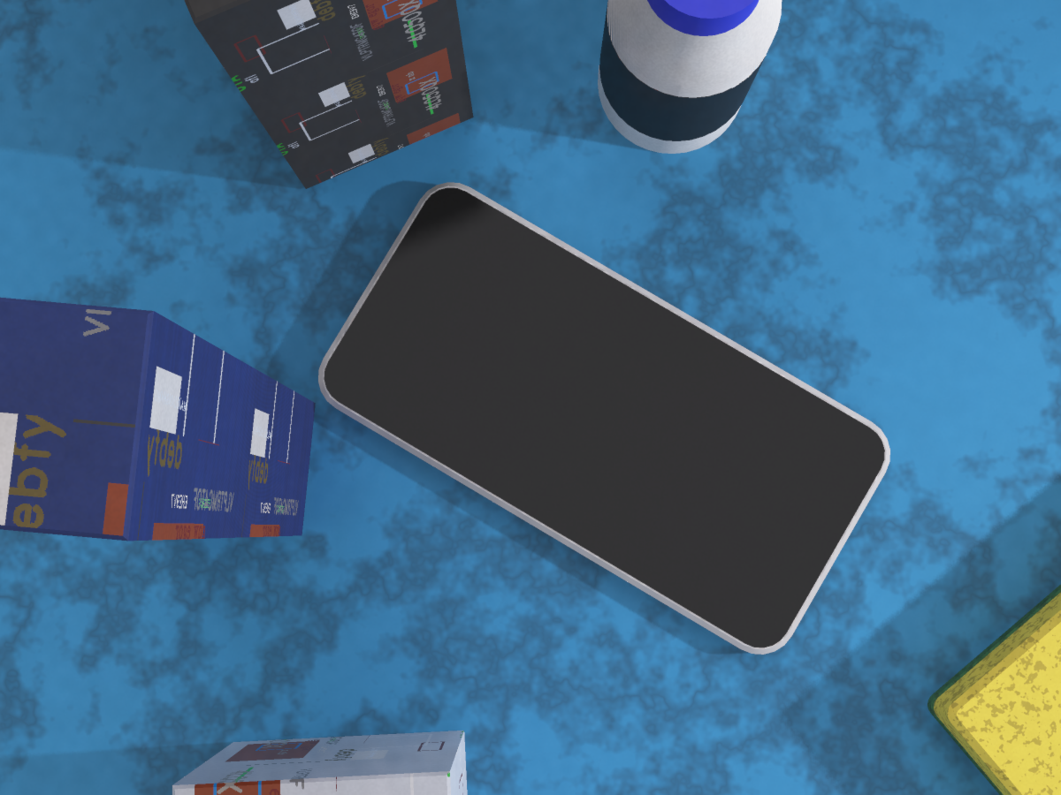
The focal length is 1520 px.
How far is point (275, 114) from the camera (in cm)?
38.1
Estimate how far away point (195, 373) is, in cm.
29.5
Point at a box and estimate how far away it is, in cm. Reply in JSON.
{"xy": [141, 430], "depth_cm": 25.9}
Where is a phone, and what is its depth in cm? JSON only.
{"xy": [605, 417], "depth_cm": 44.3}
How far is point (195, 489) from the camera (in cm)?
30.4
